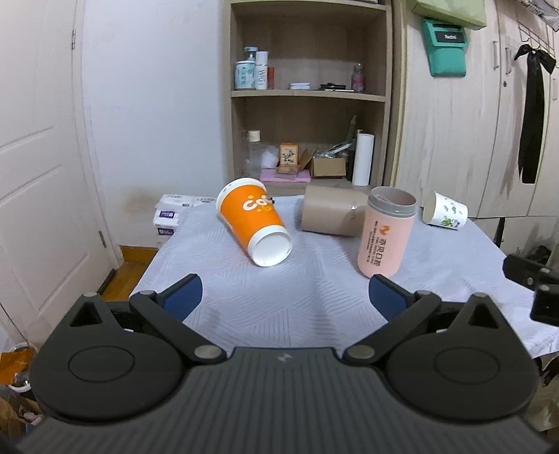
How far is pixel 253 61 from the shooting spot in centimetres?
66.6

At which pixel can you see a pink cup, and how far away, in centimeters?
(386, 232), 28.0 centimeters

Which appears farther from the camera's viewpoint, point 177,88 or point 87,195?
point 87,195

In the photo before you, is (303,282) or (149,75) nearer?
(303,282)

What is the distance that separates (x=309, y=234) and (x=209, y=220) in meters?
0.18

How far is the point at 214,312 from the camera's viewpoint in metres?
0.27

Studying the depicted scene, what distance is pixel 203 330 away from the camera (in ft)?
0.80

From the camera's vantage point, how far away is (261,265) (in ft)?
1.12

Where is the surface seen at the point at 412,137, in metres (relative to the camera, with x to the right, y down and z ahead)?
(0.370, -0.224, 0.659)

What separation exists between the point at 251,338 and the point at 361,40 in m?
1.03

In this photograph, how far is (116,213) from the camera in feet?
4.12

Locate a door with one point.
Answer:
(38, 175)

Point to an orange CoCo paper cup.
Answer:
[254, 224]

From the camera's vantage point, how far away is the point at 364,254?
0.31m

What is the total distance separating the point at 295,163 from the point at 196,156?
1.573 feet

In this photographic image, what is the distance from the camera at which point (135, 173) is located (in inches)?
45.59

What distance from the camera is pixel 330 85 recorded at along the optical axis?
808mm

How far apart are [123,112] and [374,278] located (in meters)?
1.31

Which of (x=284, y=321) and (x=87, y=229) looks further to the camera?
(x=87, y=229)

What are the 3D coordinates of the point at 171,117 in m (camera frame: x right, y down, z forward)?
(-0.503, -0.443, 1.039)

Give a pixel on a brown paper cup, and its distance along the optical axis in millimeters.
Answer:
(332, 210), 384 millimeters
